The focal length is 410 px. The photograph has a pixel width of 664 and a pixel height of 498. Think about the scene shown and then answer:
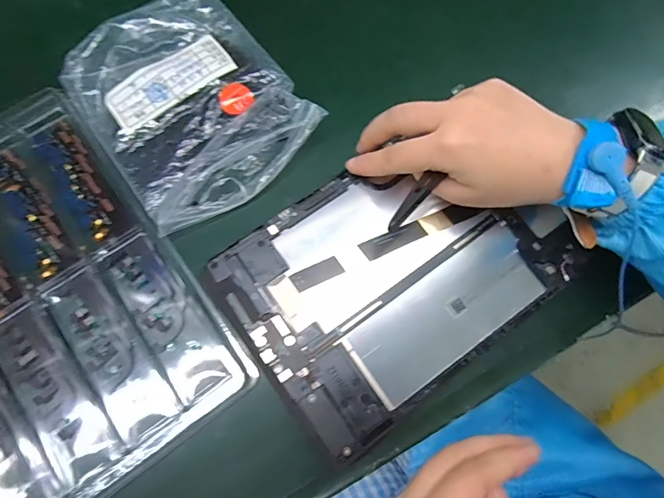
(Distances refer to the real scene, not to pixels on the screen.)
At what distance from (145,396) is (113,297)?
7.0 cm

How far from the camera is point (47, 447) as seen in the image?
0.849 feet

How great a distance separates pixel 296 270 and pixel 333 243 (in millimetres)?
30

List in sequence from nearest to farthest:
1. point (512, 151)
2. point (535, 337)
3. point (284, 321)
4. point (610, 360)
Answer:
point (512, 151) → point (284, 321) → point (535, 337) → point (610, 360)

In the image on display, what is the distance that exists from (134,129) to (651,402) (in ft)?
3.81

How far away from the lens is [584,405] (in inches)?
38.73

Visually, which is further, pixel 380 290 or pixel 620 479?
pixel 620 479

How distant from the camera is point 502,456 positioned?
20.4cm

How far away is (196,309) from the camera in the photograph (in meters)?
0.28

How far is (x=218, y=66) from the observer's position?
31.9 centimetres

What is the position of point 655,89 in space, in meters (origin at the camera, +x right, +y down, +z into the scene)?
(0.269, -0.132, 0.343)

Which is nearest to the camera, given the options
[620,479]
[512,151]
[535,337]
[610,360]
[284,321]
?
[512,151]

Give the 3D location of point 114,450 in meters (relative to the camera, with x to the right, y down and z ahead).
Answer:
(-0.135, 0.125, 0.257)

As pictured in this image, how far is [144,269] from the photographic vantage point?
0.29 m

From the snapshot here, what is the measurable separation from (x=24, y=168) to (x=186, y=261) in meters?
0.15

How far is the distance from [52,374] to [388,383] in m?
0.22

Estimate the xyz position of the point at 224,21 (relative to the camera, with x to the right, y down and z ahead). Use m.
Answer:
(-0.087, -0.183, 0.333)

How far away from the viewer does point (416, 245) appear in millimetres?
273

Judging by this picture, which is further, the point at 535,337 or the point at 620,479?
the point at 620,479

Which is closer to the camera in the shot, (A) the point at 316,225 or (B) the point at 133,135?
(A) the point at 316,225

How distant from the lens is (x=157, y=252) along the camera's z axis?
0.29 meters

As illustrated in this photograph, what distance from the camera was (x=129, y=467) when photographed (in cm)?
24.7

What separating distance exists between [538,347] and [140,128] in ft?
1.08
